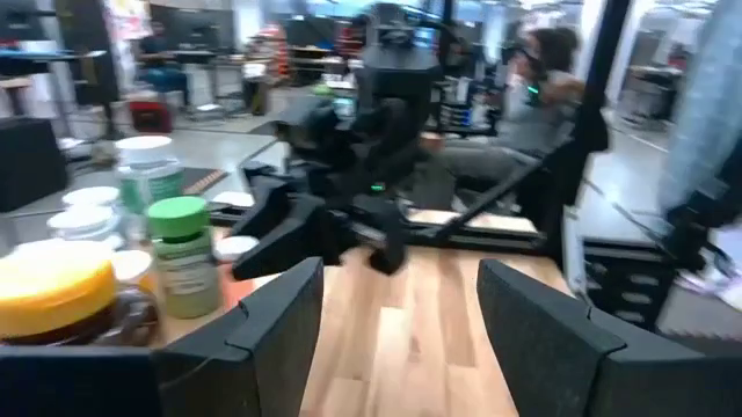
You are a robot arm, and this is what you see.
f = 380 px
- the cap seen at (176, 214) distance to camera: 33.2 cm
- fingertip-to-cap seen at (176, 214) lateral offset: left: 18.6 cm
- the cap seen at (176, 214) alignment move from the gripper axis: left: 18.6 cm / down: 6.1 cm
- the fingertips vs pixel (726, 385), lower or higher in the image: higher
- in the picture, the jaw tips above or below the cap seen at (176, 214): below
